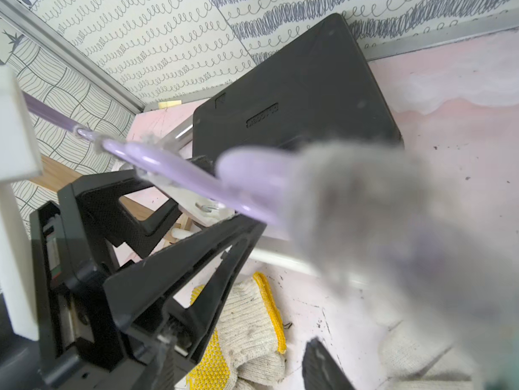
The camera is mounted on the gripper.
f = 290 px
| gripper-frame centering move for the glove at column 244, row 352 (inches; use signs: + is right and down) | (0.3, 6.6) |
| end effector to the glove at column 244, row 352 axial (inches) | 4.9 |
